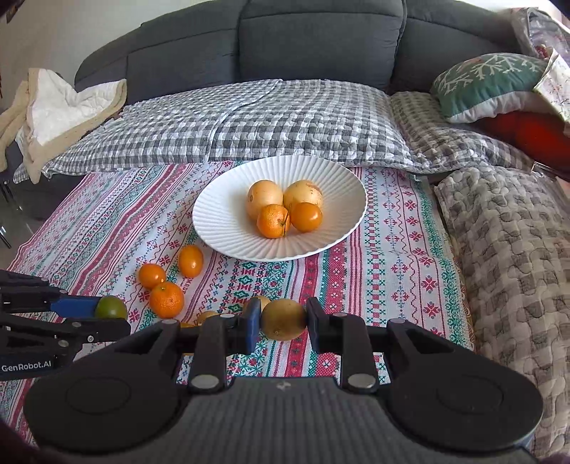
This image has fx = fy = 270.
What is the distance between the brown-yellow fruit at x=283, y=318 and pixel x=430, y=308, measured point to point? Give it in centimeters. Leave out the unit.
17.4
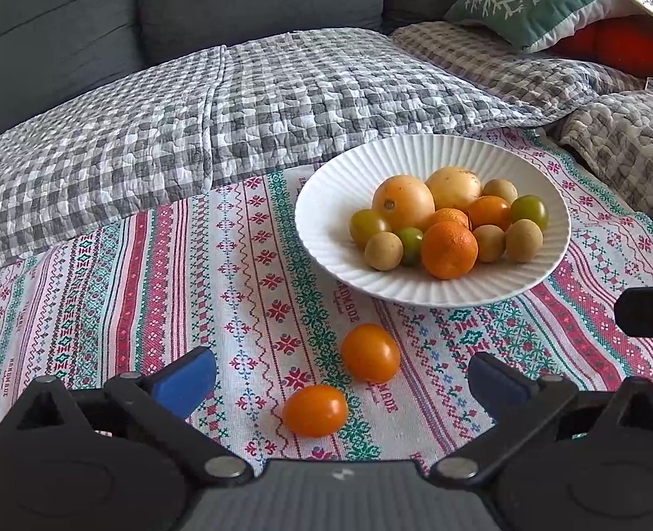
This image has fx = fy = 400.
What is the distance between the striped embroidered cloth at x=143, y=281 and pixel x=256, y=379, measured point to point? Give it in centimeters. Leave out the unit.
15.2
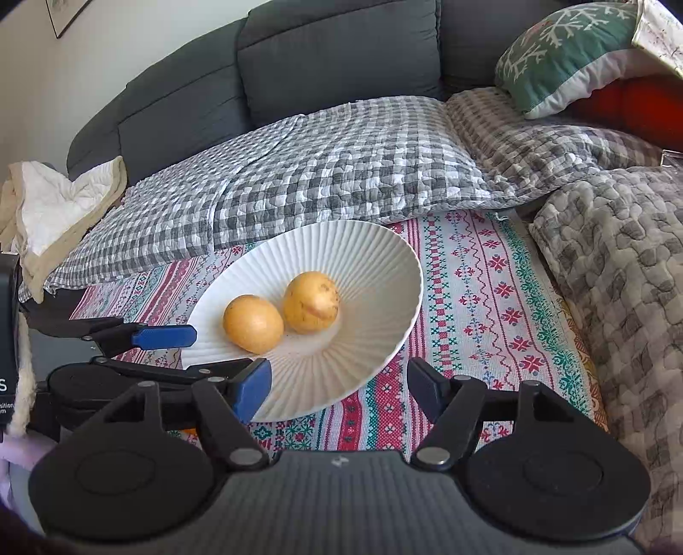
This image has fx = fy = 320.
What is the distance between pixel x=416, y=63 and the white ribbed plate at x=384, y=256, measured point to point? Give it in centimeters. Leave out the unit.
63.8
